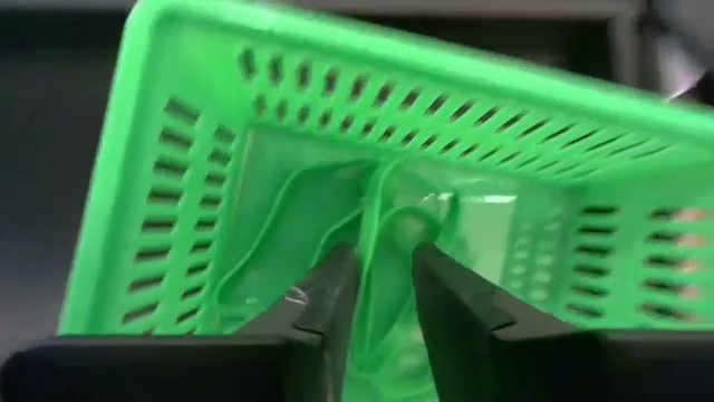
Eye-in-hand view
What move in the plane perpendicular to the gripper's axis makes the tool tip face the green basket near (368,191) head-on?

The offset is 0.6 cm left and 1.2 cm up.

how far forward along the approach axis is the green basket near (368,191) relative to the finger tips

Something like 3.1 cm.

